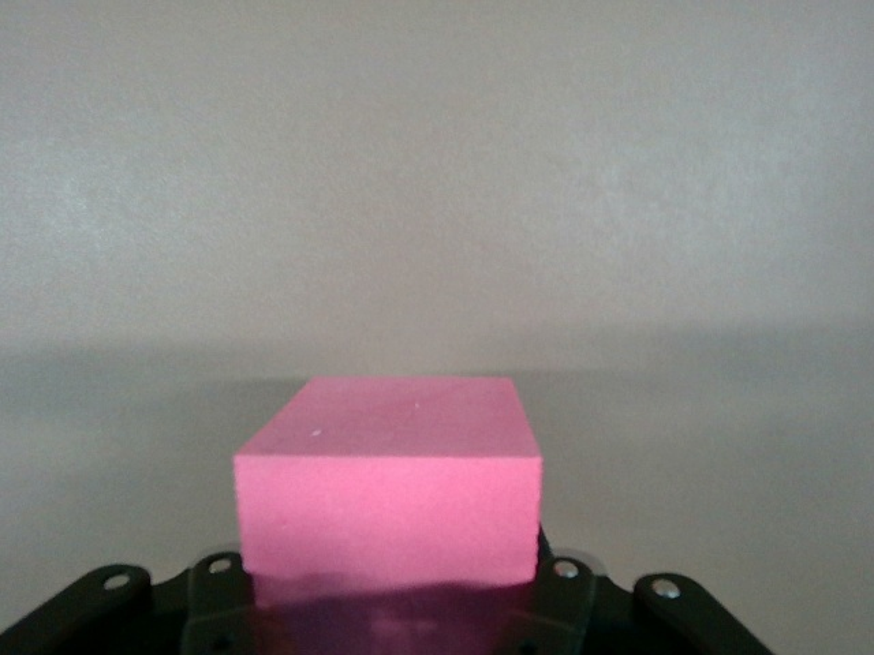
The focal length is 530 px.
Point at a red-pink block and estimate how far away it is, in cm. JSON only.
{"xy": [384, 485], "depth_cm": 10.1}
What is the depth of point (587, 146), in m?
0.235
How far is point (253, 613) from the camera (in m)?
0.091
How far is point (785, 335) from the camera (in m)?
0.250
